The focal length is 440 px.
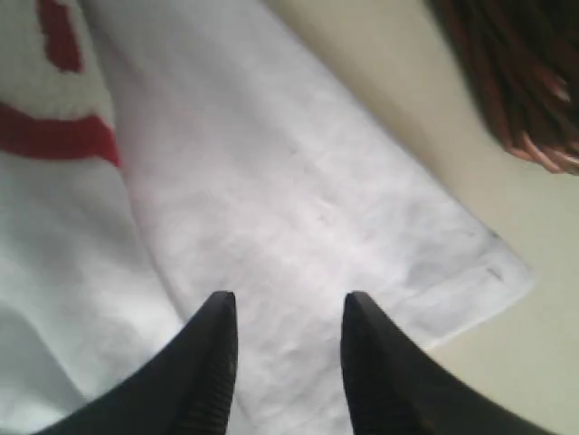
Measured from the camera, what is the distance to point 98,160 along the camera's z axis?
0.15 m

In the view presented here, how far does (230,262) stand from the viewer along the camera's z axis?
16.0 cm

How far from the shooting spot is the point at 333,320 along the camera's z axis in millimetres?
167

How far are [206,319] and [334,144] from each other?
3.68 inches

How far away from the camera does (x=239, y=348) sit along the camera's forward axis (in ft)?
0.52

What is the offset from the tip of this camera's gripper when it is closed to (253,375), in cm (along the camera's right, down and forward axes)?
(-1.2, 3.0, 3.9)

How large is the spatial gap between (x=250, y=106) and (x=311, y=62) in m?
0.03

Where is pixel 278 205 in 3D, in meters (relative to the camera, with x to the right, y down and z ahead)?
(-0.004, 0.002, 0.165)

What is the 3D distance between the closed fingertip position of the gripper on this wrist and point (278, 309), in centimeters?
4.4

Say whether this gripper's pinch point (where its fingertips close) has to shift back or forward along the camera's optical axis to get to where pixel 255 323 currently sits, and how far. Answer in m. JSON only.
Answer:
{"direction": "forward", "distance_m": 0.040}

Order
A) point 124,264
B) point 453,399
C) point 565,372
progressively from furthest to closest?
point 565,372
point 124,264
point 453,399

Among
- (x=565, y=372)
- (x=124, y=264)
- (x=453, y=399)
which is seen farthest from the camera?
(x=565, y=372)

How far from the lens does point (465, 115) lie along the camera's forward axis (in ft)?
0.62

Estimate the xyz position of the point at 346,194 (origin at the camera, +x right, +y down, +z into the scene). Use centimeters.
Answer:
(2.3, -0.2, 17.1)

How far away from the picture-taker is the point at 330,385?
0.17 meters

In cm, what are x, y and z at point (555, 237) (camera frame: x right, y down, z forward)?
(11.4, 1.6, 19.2)

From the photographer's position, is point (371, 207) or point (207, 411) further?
point (371, 207)

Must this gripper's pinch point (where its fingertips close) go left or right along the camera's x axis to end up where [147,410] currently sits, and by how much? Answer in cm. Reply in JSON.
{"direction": "left", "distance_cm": 2.0}

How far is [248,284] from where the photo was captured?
161 millimetres

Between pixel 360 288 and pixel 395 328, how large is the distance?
0.07m

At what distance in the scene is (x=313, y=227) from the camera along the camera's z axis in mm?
167

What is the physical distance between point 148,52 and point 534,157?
15.4 centimetres

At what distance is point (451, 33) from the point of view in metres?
0.19

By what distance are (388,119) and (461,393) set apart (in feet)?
0.41

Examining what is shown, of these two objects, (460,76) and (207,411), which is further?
(460,76)

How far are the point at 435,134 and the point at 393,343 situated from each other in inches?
4.61

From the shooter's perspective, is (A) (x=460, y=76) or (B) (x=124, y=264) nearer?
(B) (x=124, y=264)
